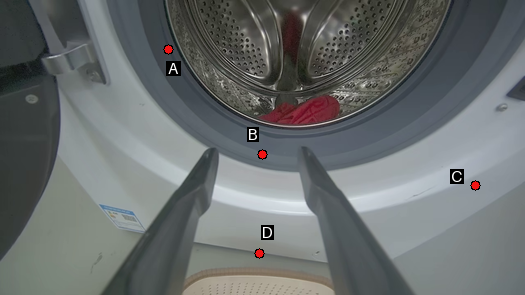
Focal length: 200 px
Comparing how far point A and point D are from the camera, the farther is point D.
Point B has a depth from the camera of 0.26 m.
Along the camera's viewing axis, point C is 0.23 m out.
